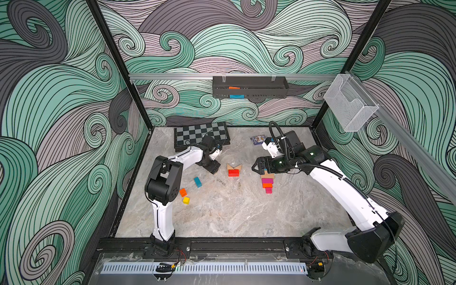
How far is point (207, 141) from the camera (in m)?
0.825
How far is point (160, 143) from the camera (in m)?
1.148
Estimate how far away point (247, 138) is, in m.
1.172
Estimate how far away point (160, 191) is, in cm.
52.9
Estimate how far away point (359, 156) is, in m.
0.869
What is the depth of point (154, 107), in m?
1.167
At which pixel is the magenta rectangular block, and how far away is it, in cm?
(266, 180), 95.7 cm
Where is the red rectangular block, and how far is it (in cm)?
(231, 173), 98.3 cm
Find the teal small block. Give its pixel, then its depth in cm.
(198, 183), 94.0 cm
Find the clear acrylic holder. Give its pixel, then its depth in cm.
(349, 102), 79.5 cm
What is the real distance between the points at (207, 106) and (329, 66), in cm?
74.2
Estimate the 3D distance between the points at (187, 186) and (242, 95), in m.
0.572
